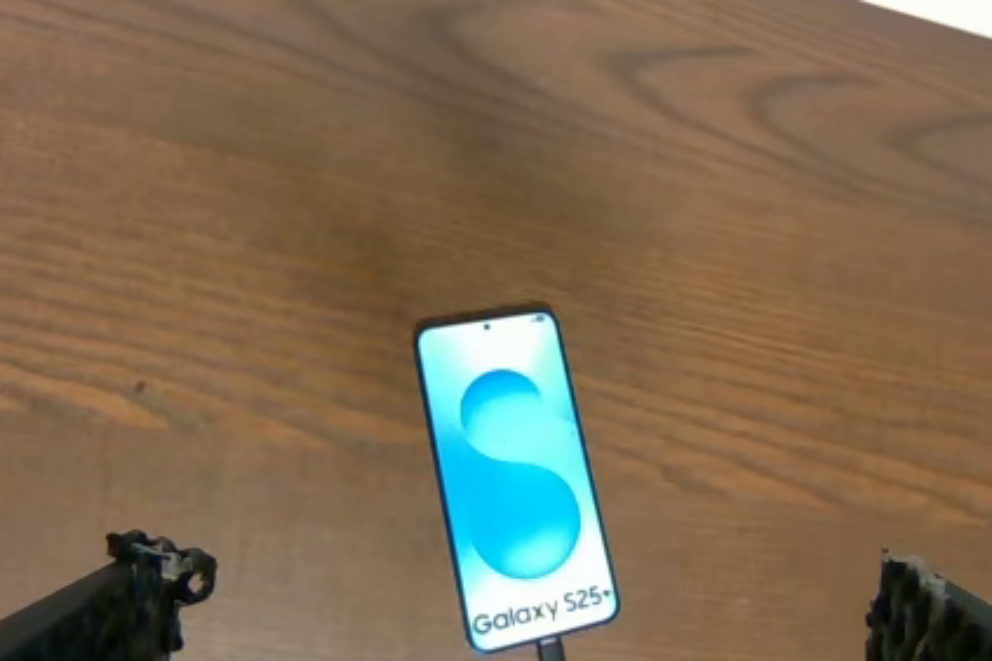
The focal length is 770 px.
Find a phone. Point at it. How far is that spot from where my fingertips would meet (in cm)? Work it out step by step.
Where the fingertips would meet: pixel (527, 610), depth ≈ 9.5 cm
Phone: pixel (537, 586), depth ≈ 36.3 cm
Ahead = object depth - fingertip depth = 36.3 - 9.5 = 26.8 cm
Right of the fingertips ≈ 0.2 cm
Down from the fingertips ≈ 8.4 cm
Straight-line distance = √(ahead² + right² + down²) = √(26.8² + 0.2² + 8.4²) = 28.1 cm
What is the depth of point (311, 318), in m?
0.38
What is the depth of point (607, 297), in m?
0.42
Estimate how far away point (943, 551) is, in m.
0.43
